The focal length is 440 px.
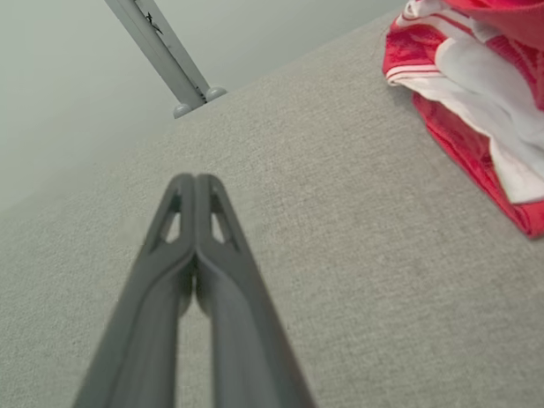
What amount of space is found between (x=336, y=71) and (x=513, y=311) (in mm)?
239

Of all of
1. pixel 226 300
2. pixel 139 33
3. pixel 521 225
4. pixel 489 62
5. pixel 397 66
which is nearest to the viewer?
pixel 226 300

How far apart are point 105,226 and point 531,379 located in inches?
11.68

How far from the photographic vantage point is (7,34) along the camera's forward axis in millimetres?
627

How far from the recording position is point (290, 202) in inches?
10.74

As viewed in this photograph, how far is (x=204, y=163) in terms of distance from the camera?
34.8cm

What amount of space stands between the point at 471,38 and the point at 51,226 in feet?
1.251

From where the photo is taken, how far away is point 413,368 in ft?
0.614

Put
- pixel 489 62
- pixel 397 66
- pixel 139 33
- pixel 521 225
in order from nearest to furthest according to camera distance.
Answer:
pixel 521 225 < pixel 489 62 < pixel 397 66 < pixel 139 33

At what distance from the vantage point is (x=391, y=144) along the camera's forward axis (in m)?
0.268

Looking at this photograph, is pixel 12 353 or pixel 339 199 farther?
pixel 12 353

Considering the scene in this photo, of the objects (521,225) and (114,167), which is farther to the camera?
(114,167)

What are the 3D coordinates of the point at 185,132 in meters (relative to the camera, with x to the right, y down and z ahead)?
(-0.085, -0.071, 0.411)

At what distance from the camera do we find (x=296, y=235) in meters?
0.253

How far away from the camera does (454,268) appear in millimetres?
205

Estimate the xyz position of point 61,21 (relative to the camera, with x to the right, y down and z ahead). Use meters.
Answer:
(-0.338, -0.295, 0.624)

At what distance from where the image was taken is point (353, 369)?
0.196 m

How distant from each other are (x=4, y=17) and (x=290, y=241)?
65.0cm

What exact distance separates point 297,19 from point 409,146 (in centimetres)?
47.8

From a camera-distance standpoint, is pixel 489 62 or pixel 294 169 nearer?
pixel 489 62

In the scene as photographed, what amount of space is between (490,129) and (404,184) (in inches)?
2.06

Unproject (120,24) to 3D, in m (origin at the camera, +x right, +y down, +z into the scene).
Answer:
(-0.242, -0.290, 0.638)

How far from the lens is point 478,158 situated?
222mm
